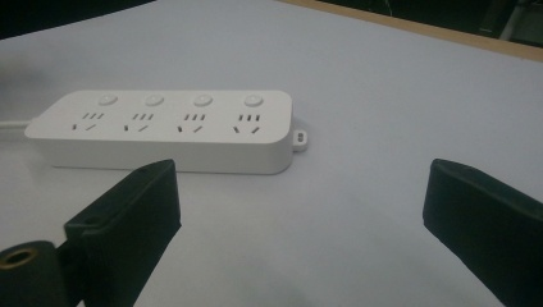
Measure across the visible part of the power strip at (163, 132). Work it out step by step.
Actual size ≈ 20.2 cm
Edge pixels: (24, 131), (292, 133)
Apparent size = √((292 − 24)² + (133 − 131)²) = 268 px
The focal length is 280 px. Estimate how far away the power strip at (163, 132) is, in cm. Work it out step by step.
Distance from the camera = focal length × actual size ÷ apparent size = 280 × 20.2 ÷ 268 = 21.1 cm
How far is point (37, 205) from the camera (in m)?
0.195
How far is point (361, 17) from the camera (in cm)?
44.1
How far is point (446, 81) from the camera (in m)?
0.292
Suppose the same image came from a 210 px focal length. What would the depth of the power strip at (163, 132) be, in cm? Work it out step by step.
Distance from the camera = focal length × actual size ÷ apparent size = 210 × 20.2 ÷ 268 = 15.8 cm
